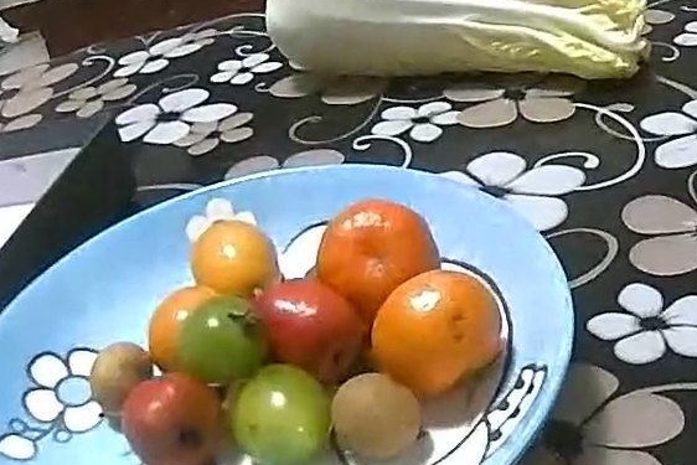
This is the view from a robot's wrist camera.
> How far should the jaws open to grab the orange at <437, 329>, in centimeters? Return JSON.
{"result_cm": 4.0}
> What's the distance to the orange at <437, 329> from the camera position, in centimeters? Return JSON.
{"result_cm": 26.8}
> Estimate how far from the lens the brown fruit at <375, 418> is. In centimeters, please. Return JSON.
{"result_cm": 26.1}
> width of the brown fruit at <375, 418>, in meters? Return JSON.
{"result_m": 0.026}
